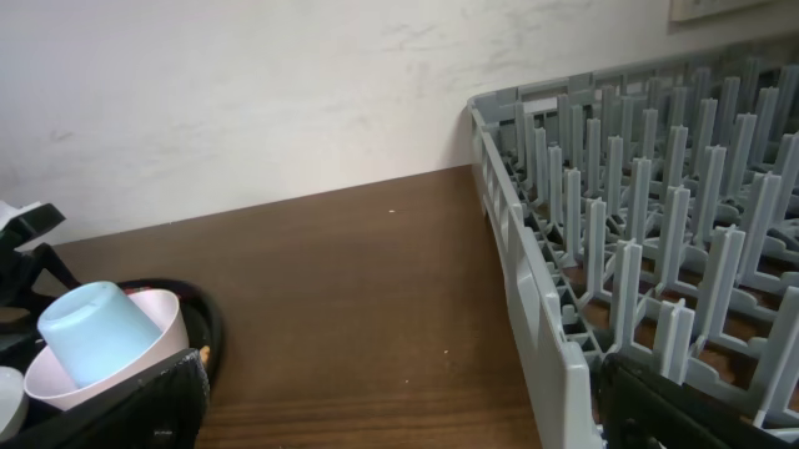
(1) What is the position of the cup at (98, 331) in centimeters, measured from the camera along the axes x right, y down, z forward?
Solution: (-23.1, 8.4, 31.1)
